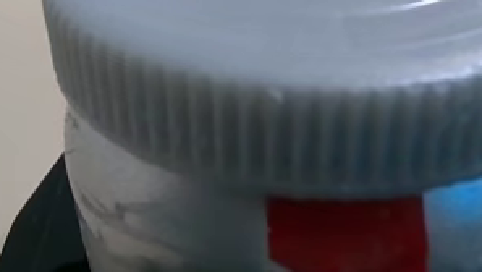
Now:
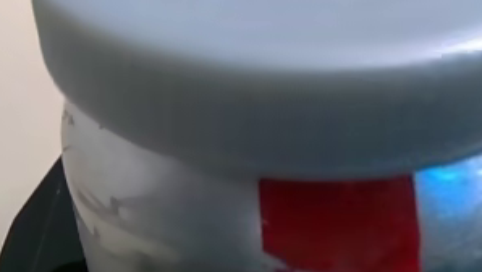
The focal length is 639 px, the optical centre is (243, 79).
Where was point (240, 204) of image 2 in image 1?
moved
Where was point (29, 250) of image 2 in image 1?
on the gripper
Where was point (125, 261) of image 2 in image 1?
on the gripper
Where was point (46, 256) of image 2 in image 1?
on the gripper
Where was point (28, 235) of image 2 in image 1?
on the gripper
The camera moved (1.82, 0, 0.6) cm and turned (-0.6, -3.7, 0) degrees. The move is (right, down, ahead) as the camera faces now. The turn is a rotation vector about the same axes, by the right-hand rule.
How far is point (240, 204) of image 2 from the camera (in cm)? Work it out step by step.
In image 1: it moved, so can't triangulate
Estimated depth ≈ 6.4 cm
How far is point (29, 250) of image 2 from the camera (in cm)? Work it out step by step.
In image 1: it moves with the camera, so can't triangulate
Estimated depth ≈ 8.2 cm
